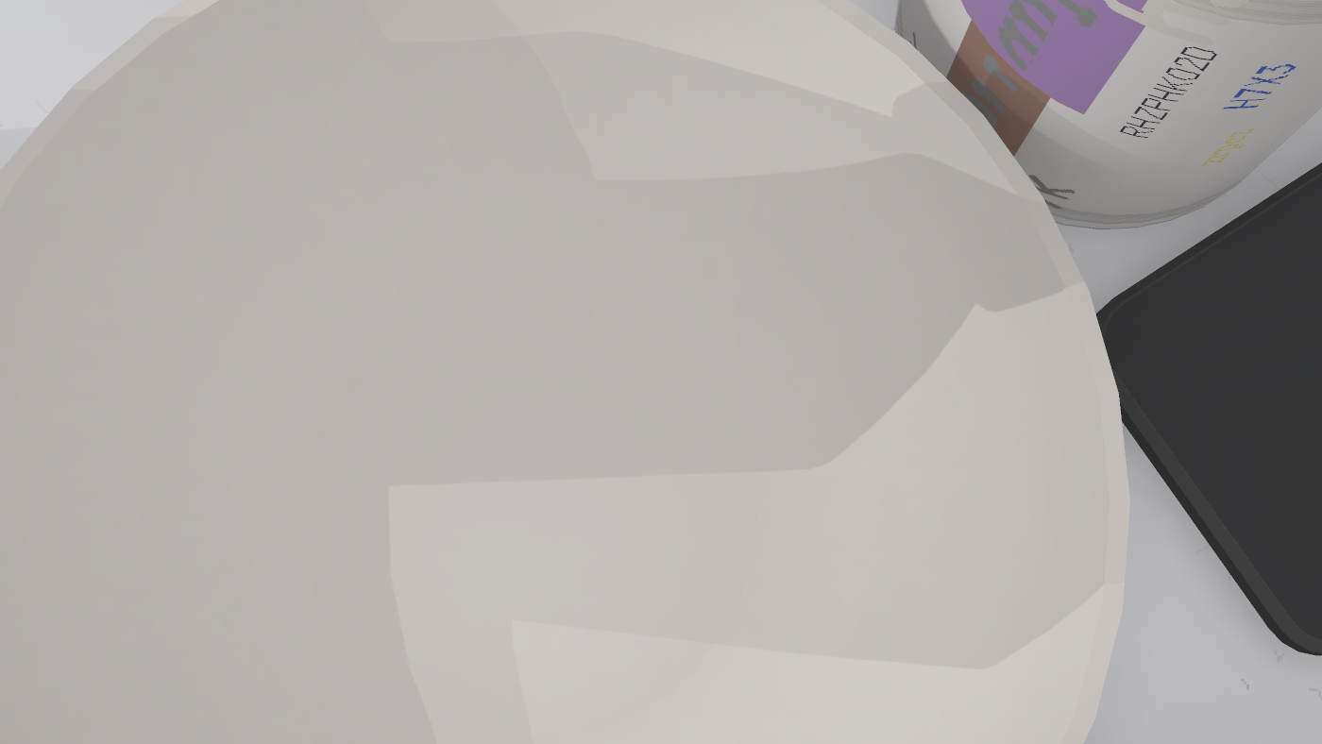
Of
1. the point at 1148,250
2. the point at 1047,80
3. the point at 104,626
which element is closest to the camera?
the point at 1047,80

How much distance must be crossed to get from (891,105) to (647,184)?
4.8 cm

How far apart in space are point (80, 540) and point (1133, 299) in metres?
0.182

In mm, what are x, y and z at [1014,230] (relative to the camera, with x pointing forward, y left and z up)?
(265, -55, 22)

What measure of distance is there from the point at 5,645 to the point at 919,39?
17.7 cm

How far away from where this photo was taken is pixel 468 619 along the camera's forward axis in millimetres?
289

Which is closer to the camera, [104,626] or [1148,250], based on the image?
[104,626]

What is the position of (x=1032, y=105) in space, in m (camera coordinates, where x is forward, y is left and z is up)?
(0.261, -0.057, 0.041)

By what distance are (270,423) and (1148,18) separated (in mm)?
161

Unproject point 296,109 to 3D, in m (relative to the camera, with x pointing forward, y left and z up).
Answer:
(0.286, 0.061, 0.044)

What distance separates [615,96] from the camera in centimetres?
29.2

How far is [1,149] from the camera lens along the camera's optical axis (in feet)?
1.016

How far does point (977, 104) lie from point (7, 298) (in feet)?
0.518

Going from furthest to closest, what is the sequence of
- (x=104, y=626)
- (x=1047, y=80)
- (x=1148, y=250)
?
(x=1148, y=250)
(x=104, y=626)
(x=1047, y=80)

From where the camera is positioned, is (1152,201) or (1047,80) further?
(1152,201)

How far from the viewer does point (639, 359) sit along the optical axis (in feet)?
0.976

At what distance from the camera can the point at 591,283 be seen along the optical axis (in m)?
0.300

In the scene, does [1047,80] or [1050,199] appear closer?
[1047,80]

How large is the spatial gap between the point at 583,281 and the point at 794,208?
40mm

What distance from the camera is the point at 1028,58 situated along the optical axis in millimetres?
248

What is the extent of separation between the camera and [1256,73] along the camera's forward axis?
227mm

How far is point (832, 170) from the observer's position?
0.933 ft

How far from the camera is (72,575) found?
0.899ft
